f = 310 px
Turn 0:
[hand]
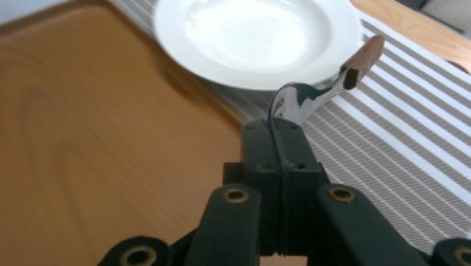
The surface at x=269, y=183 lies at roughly 3.2 inches from the camera.
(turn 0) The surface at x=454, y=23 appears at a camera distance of 69.5 inches.
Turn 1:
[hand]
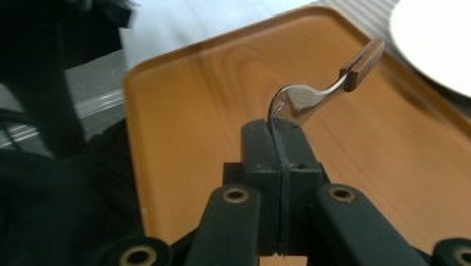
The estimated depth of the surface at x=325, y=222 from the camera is 2.7 inches.
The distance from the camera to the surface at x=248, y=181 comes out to 3.2 inches.
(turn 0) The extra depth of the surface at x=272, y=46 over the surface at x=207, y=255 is 10.2 inches.
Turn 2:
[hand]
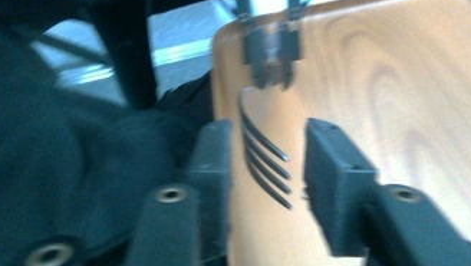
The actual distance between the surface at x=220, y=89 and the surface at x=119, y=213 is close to 5.3 inches.
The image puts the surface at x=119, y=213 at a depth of 8.8 inches.
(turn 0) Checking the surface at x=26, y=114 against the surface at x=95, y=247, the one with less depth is the surface at x=95, y=247.
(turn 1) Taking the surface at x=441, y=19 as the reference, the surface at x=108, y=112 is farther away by 47.8 inches.
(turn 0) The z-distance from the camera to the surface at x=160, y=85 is 11.3 inches.
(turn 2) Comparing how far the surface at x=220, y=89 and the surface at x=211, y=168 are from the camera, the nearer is the surface at x=211, y=168.
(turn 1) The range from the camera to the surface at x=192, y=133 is 11.6 inches.
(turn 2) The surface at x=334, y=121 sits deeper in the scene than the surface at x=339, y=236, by 6.6 inches.
